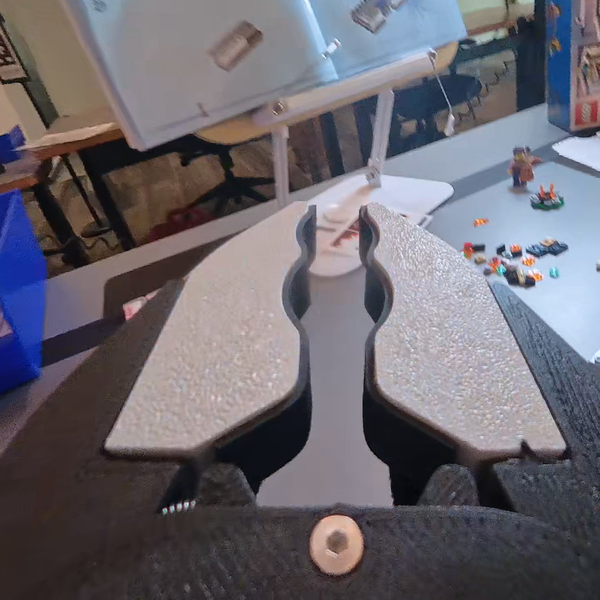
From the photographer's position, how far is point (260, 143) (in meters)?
3.75

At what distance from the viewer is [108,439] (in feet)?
0.23

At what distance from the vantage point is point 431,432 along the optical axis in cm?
6.8

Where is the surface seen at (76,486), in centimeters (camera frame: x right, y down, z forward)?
(-2.9, 2.3, 6.6)

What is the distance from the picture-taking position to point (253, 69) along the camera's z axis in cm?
34.4

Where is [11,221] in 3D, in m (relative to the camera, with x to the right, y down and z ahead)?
(-0.290, -0.088, 0.478)

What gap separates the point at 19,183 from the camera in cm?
145.5

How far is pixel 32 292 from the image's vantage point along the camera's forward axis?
481mm

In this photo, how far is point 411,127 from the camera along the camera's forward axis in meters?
2.47

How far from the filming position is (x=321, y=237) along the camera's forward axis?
1.598 ft

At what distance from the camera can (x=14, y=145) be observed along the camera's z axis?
1748 mm
